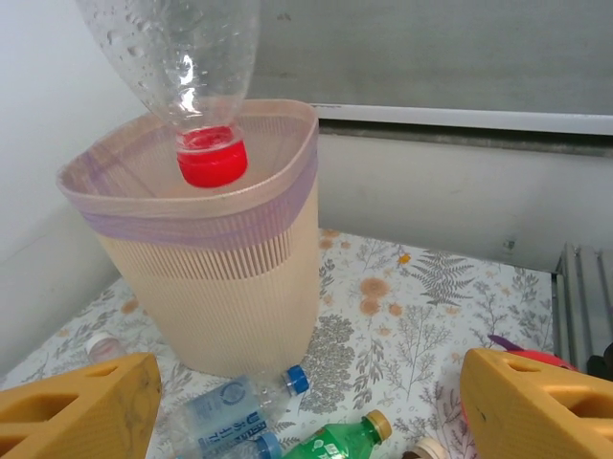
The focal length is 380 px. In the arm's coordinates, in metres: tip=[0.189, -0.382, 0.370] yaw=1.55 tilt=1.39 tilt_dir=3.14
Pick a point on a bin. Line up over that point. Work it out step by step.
Bin: at (205, 278)
Spot straight below the gripper: below the picture
Error right in the picture ≈ -0.119 m
Error up in the picture ≈ 0.214 m
Picture right, in the arm's axes = (cos(yaw), sin(yaw)) = (cos(1.55), sin(1.55)) = (0.021, 1.000)
Picture up, in the arm's axes = (-sin(yaw), cos(yaw)) = (-1.000, 0.021)
Move = error right * picture right + error up * picture up = -0.119 * (0.021, 1.000) + 0.214 * (-1.000, 0.021) = (-0.216, -0.115) m
Goal = tip + move = (0.189, -0.382) + (-0.216, -0.115) = (-0.027, -0.497) m
Length of the move = sqrt((-0.216)^2 + (-0.115)^2) = 0.245 m
Lined up before moving (within 0.02 m)? 0.245 >= 0.02, so no
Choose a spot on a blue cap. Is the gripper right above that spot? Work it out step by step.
Blue cap: at (298, 380)
Spot straight below the gripper: below the picture
Error right in the picture ≈ -0.052 m
Error up in the picture ≈ 0.204 m
Picture right, in the arm's axes = (cos(yaw), sin(yaw)) = (cos(1.55), sin(1.55)) = (0.021, 1.000)
Picture up, in the arm's axes = (-sin(yaw), cos(yaw)) = (-1.000, 0.021)
Move = error right * picture right + error up * picture up = -0.052 * (0.021, 1.000) + 0.204 * (-1.000, 0.021) = (-0.205, -0.048) m
Goal = tip + move = (0.189, -0.382) + (-0.205, -0.048) = (-0.016, -0.430) m
Length of the move = sqrt((-0.205)^2 + (-0.048)^2) = 0.211 m
Lined up (within 0.02 m)? 0.211 >= 0.02, so no
